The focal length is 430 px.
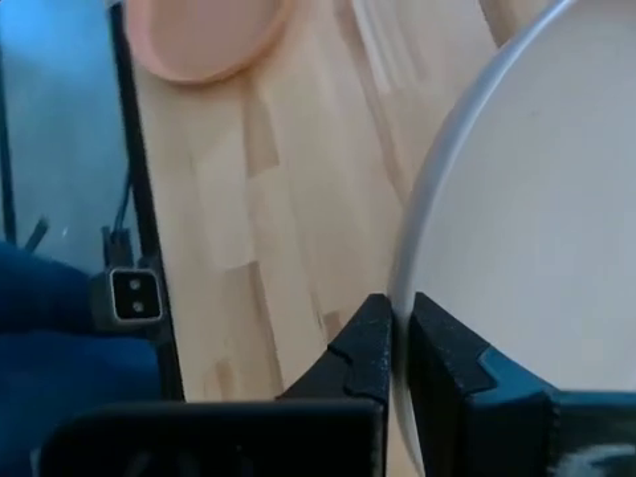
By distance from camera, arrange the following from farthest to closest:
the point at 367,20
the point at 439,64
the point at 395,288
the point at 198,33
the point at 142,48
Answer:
the point at 142,48 → the point at 198,33 → the point at 367,20 → the point at 439,64 → the point at 395,288

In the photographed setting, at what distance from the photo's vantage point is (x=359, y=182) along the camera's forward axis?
0.323m

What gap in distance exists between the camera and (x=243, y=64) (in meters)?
0.375

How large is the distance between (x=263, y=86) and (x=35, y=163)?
5.223 ft

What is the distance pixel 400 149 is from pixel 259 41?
6.27 inches

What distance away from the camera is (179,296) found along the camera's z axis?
1.255ft

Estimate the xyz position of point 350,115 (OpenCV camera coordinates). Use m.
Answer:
(0.026, -0.095, 0.333)

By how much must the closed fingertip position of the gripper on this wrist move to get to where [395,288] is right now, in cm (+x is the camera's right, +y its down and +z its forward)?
(-0.3, -0.8, -1.2)

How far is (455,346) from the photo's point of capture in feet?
0.242

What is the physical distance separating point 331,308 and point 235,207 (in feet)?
0.399

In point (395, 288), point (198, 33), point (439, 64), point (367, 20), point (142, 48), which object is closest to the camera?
point (395, 288)

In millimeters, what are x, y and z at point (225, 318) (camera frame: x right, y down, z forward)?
(-74, 65, 359)

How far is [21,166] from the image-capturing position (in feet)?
5.457

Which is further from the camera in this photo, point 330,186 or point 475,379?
point 330,186

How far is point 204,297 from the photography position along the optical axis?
1.216ft

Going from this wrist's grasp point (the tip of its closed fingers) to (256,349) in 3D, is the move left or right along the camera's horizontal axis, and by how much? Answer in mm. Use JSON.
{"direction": "left", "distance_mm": 68}

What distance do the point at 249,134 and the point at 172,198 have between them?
9.3 centimetres

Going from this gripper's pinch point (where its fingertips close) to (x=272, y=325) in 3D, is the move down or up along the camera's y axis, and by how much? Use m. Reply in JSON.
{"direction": "down", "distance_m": 0.049}

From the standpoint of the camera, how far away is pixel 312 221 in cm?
33.6

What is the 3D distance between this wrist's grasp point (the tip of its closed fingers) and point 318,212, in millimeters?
230

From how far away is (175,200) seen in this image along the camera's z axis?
0.398m

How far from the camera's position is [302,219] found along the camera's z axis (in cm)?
34.0

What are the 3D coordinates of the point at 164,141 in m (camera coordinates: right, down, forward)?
(-0.141, -0.091, 0.413)

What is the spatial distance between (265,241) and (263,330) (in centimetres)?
7.0

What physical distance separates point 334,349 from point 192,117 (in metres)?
0.371

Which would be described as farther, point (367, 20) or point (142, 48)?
point (142, 48)
